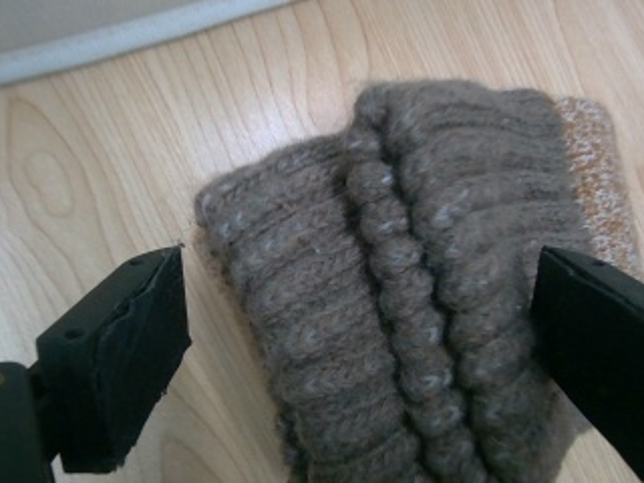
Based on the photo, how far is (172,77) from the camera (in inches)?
6.24

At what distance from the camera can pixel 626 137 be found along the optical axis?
7.70 inches

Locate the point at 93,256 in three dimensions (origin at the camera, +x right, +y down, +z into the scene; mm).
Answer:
(-76, 5, 144)

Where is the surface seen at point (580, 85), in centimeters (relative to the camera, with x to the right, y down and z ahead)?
(11.5, -7.0, 19.5)

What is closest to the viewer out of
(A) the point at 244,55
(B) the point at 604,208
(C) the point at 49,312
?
(B) the point at 604,208

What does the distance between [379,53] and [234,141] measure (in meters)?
0.070

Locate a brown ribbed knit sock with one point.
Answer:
(417, 302)

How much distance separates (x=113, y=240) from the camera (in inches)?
5.76

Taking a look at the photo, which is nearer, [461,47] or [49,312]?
[49,312]

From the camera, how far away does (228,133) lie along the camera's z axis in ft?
0.523

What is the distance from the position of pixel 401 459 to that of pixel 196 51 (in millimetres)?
151

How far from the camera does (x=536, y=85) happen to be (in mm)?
190

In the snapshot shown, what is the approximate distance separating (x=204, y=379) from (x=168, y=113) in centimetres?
9.4

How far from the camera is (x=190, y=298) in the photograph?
149 millimetres

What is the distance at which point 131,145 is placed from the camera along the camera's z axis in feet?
0.499

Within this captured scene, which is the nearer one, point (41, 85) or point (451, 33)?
point (41, 85)

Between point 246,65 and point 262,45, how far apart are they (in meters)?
0.011

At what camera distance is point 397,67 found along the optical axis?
7.00 inches
